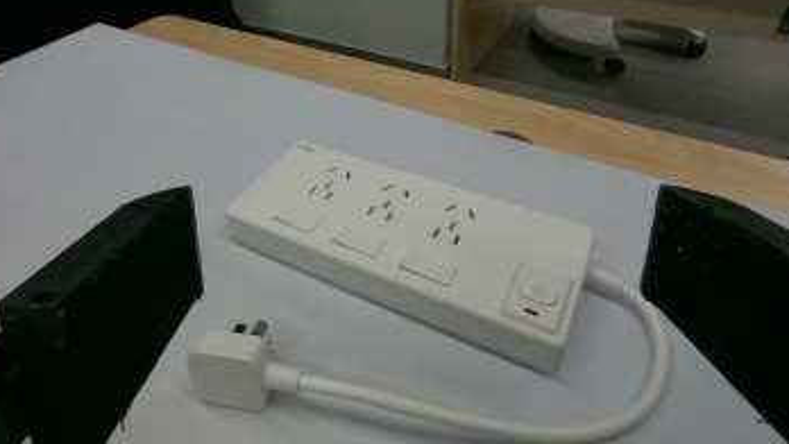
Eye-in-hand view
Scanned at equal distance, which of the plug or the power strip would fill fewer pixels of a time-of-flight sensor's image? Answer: the plug
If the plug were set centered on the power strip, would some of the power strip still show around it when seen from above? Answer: yes
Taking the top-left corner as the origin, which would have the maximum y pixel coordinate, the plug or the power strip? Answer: the plug
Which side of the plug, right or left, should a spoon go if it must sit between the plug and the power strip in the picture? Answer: right
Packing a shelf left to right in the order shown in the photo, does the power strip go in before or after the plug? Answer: after
